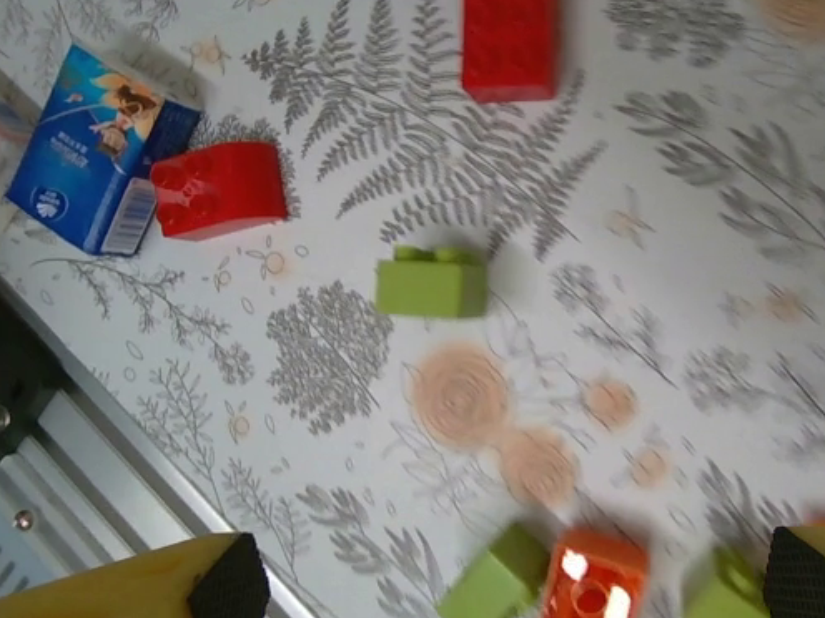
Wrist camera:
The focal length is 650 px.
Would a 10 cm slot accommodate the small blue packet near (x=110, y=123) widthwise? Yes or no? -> yes
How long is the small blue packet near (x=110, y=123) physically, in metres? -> 0.075 m
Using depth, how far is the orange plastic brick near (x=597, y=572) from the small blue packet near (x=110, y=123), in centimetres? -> 25.5 cm
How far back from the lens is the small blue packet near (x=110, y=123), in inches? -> 10.2 in
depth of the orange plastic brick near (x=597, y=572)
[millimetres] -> 221 mm
